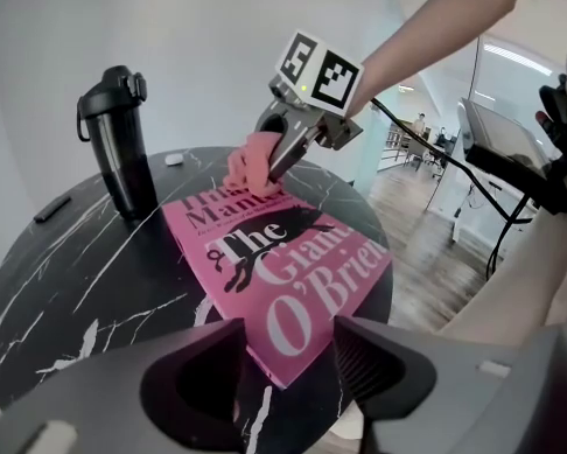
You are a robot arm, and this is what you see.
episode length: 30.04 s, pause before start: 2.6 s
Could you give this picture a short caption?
Wiping down a tabletop scene with grippers
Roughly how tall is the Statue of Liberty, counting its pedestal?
About 93 metres
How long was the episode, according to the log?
30.04 s
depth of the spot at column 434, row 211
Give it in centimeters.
~169.9 centimeters
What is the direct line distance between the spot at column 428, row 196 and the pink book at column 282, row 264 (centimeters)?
~283.4 centimeters
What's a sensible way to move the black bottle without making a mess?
Check the lid is shut, then grip it around the body and keep it upright.
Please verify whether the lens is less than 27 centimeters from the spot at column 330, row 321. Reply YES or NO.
YES
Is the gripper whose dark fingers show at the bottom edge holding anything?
No, it looks empty
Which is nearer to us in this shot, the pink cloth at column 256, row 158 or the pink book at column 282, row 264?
The pink book
